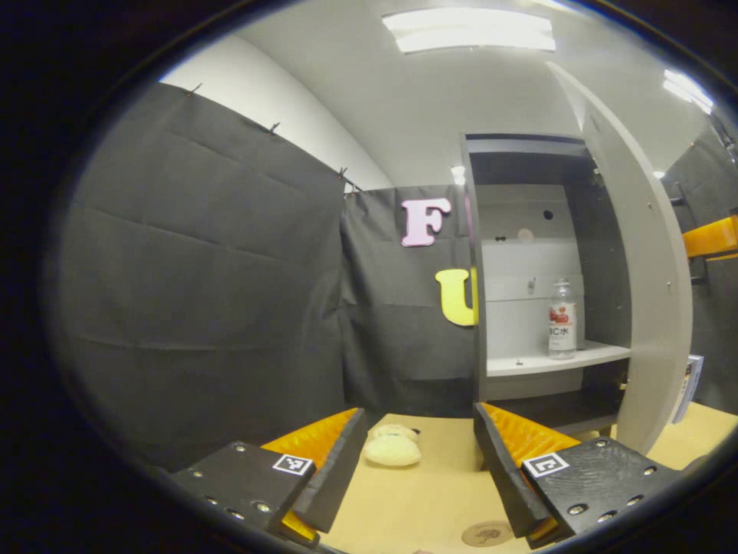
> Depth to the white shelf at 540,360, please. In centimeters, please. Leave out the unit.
44.2
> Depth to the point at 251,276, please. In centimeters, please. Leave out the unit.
89.8
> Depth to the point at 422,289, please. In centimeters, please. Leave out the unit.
123.1
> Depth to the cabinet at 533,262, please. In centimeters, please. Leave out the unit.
67.0
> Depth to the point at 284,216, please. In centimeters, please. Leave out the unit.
110.4
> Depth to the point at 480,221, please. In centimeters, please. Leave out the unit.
76.4
